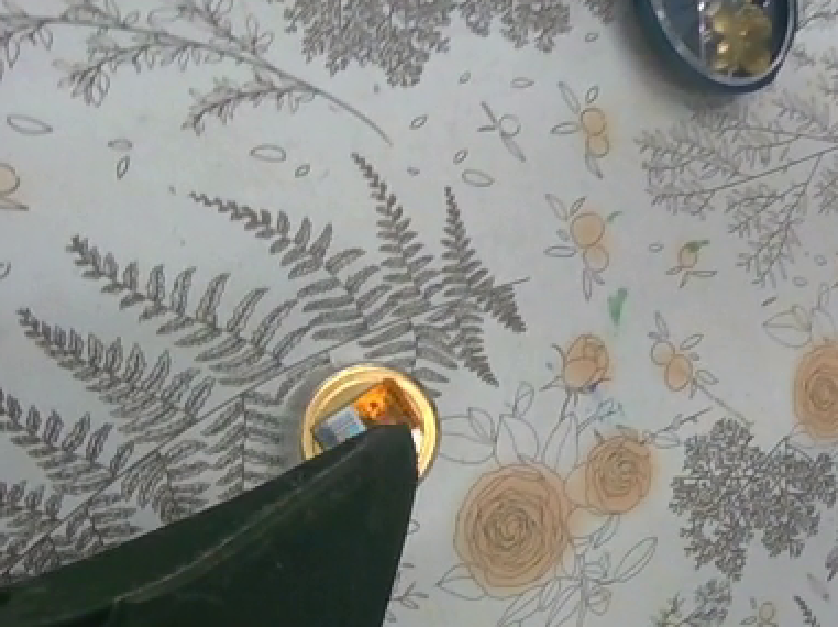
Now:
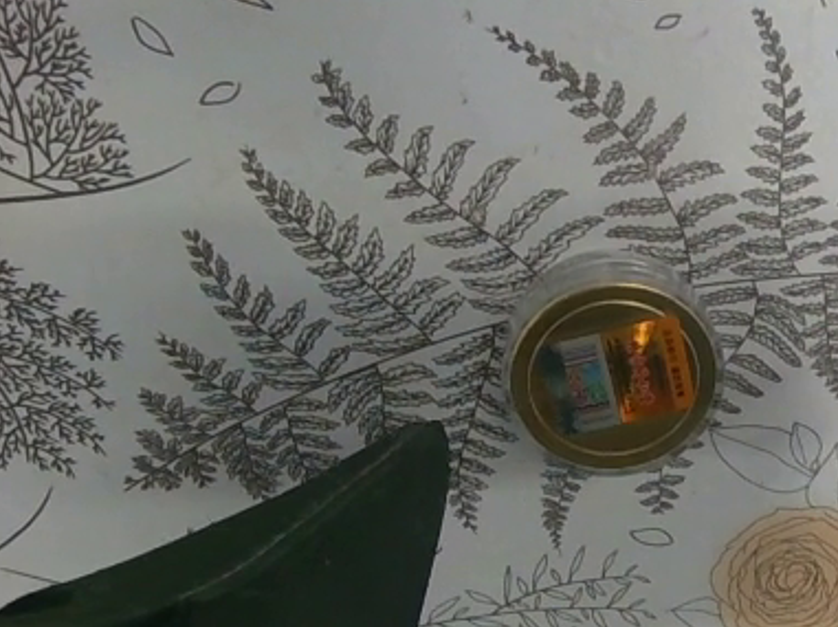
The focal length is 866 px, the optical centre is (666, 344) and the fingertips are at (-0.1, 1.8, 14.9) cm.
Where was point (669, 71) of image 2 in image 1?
[312, 199]
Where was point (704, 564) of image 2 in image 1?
[447, 537]
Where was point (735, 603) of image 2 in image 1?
[480, 562]
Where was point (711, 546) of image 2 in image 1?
[447, 521]
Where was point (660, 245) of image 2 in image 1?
[340, 309]
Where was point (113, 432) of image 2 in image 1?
out of view
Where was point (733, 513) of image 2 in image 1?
[453, 489]
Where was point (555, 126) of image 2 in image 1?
[248, 247]
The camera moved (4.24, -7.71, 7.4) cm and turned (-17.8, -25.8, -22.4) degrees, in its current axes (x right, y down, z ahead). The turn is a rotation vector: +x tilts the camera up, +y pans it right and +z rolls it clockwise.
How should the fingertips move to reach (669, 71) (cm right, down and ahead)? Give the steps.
In image 1: (312, 199)
Lens distortion: small
With the camera's turn undone = (312, 199) rotated by (17.8, 25.8, 22.4) degrees = (837, -140)
Shift in y = -140 - 71 = -211 px
Pixels from centre = -140 - 344 = -484 px
Depth = (focal length * move down - pixels from centre * move ahead) / shift = (866 * (-7.71) - (-484) * 7.4) / (-211) = (-6676.86 - (-3581.6)) / (-211) = -3095.26 / (-211) = 14.7 cm
Right of the camera = (x - centre x) * depth / focal length = (669 - 666) * 14.7 / 866 = 0.1 cm
Down from the camera = (y - centre y) * depth / focal length = (71 - 344) * 14.7 / 866 = -4.6 cm
Offset = (right, down, depth) - fingertips = (0.1, -4.6, 14.7) - (-0.1, 1.8, 14.9) = (0.2, -6.4, -0.2) cm
If I closed now, would that point be between the fingertips? no
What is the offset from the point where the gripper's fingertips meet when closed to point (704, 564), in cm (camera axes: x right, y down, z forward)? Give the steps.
In image 1: (447, 537)
Lens distortion: small
With the camera's turn undone = (447, 537) rotated by (17.8, 25.8, 22.4) degrees = (834, 247)
Shift in y = 247 - 564 = -317 px
Pixels from centre = 247 - 344 = -97 px
Depth = (focal length * move down - pixels from centre * move ahead) / shift = (866 * (-7.71) - (-97) * 7.4) / (-317) = (-6676.86 - (-717.8)) / (-317) = -5959.06 / (-317) = 18.8 cm
Right of the camera = (x - centre x) * depth / focal length = (704 - 666) * 18.8 / 866 = 0.8 cm
Down from the camera = (y - centre y) * depth / focal length = (564 - 344) * 18.8 / 866 = 4.8 cm
Offset = (right, down, depth) - fingertips = (0.8, 4.8, 18.8) - (-0.1, 1.8, 14.9) = (0.9, 3.0, 3.9) cm
If I closed now, would that point be between the fingertips? no
